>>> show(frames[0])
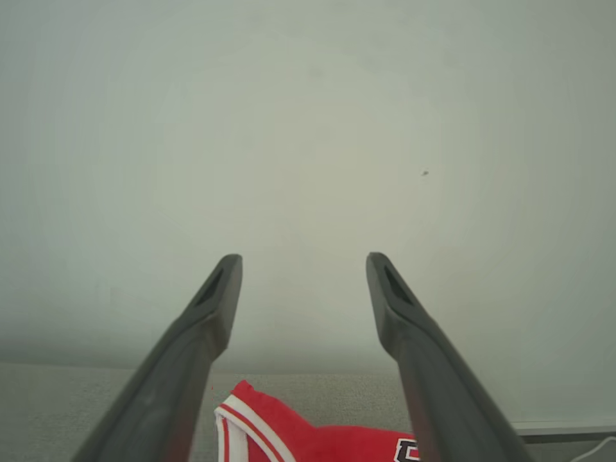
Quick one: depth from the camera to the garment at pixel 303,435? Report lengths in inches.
8.9 in

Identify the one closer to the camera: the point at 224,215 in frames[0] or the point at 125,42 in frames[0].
the point at 125,42 in frames[0]

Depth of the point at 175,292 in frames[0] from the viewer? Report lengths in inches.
15.9 in

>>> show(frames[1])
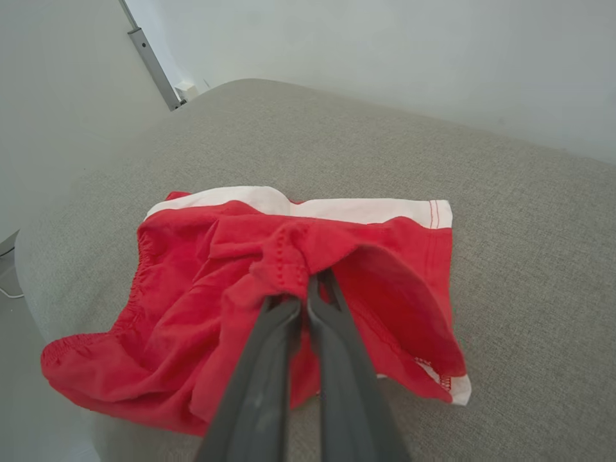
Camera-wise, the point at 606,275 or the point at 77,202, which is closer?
the point at 606,275

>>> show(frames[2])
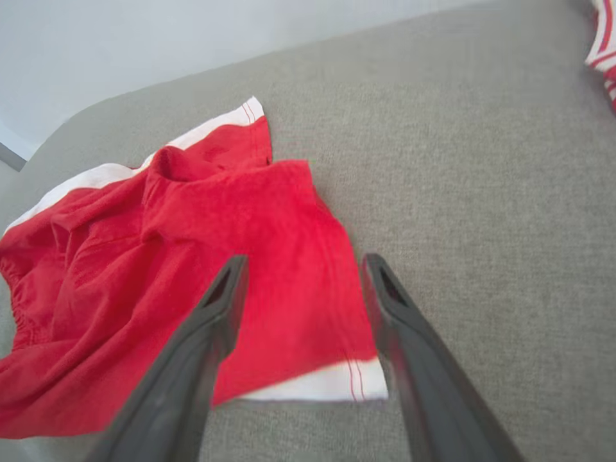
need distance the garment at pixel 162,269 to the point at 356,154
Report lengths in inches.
5.9 in

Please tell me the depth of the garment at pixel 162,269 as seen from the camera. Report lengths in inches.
8.0 in

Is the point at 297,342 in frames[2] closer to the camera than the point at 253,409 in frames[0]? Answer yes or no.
yes

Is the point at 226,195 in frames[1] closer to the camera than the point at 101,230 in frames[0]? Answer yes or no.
yes

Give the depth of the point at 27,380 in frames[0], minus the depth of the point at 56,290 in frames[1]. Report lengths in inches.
-3.5 in

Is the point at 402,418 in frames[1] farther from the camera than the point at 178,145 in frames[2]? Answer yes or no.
no

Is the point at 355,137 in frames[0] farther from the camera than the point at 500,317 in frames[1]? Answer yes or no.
yes

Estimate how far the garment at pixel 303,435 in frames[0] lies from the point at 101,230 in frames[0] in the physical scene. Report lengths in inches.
11.8 in

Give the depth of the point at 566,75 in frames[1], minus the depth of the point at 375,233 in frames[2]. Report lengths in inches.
6.9 in

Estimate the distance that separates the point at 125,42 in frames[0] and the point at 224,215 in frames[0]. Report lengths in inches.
7.2 in

